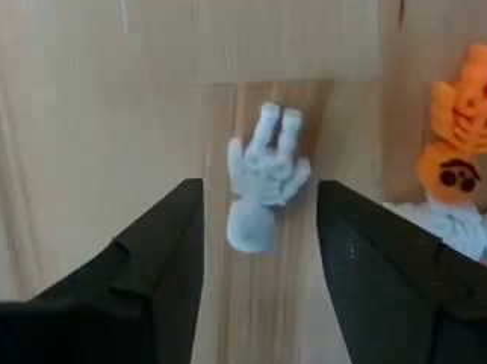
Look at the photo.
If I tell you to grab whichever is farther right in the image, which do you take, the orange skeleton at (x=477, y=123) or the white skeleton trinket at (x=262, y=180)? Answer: the orange skeleton
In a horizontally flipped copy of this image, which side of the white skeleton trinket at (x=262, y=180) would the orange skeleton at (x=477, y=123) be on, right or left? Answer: left
